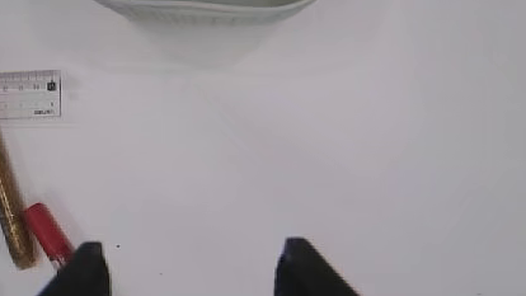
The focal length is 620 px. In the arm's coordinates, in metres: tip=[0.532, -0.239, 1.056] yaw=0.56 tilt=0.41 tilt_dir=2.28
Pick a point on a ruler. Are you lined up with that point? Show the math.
Ruler: pixel (27, 97)
Spot straight below the gripper: (208, 159)
Offset right in the picture ≈ -0.116 m
Offset up in the picture ≈ 0.039 m
Picture right, in the arm's axes = (cos(yaw), sin(yaw)) = (cos(0.56), sin(0.56)) = (0.847, 0.531)
Picture up, in the arm's axes = (-sin(yaw), cos(yaw)) = (-0.531, 0.847)
Move = offset right × picture right + offset up × picture up = -0.116 × (0.847, 0.531) + 0.039 × (-0.531, 0.847) = (-0.119, -0.029) m
Target = tip + move = (0.532, -0.239) + (-0.119, -0.029) = (0.413, -0.268) m
Length of the move = √((-0.119)² + (-0.029)²) = 0.122 m
Lined up (within 0.02 m)? 0.122 ≥ 0.02, so no
